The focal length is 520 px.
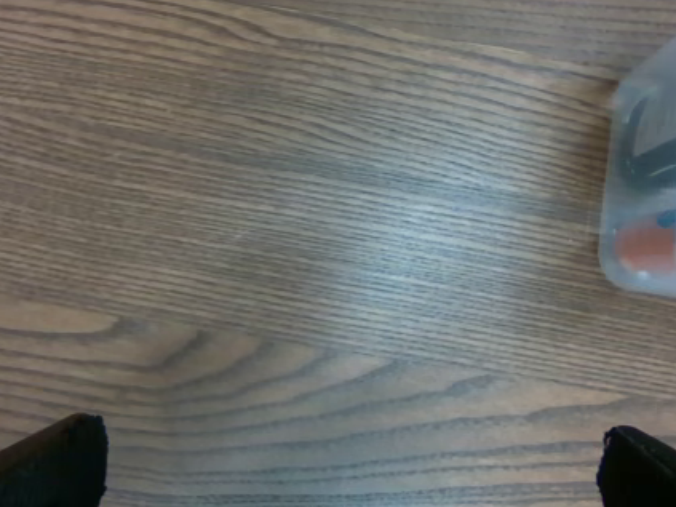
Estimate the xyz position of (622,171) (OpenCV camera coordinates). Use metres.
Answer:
(0.135, -0.039, 0.242)

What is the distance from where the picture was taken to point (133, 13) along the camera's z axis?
25.7cm

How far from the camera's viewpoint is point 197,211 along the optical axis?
25.1 cm

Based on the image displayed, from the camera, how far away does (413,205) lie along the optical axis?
255 mm

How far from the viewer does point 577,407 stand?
25.0cm

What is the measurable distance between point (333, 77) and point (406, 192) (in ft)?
0.222

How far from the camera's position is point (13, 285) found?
24.7 cm

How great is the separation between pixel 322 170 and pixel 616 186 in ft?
0.468

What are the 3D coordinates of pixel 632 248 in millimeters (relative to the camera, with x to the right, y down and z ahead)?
(128, -2, 222)

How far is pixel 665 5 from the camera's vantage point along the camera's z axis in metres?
0.266

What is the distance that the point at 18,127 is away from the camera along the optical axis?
25.2 centimetres

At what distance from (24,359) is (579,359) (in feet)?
0.873

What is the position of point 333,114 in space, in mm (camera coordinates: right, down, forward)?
(-2, -68, 257)

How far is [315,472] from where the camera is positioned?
9.62 inches

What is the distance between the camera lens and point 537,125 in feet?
0.851

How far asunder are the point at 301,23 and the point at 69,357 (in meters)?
0.196

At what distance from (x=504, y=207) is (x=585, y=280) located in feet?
0.180

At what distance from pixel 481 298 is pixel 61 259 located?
20.2 cm
